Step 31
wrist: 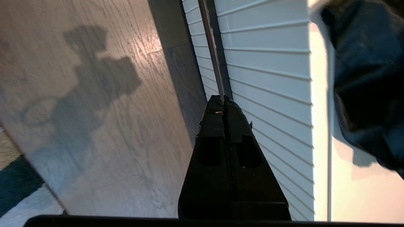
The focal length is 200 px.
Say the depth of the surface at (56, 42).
From the lens, the surface at (56, 42) is about 438 millimeters away.
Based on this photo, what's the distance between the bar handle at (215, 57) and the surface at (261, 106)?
Between the bar handle at (215, 57) and the surface at (261, 106), the distance is 100 millimeters.
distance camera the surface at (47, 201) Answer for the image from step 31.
In camera coordinates, the surface at (47, 201) has a depth of 519 millimeters.
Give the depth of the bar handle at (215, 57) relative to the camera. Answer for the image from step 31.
In camera coordinates, the bar handle at (215, 57) has a depth of 287 millimeters.
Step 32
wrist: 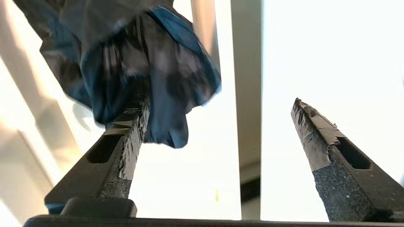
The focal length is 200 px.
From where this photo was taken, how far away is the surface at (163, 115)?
The camera depth at the surface at (163, 115) is 187 millimeters.
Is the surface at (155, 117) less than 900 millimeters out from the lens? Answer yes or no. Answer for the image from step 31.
yes
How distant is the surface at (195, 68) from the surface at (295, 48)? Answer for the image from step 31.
Measured point to point, the surface at (295, 48) and the surface at (195, 68) are 413 millimeters apart.
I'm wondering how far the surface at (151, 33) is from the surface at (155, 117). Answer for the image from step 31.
The straight-line distance between the surface at (155, 117) and the surface at (151, 33) is 218 millimeters.
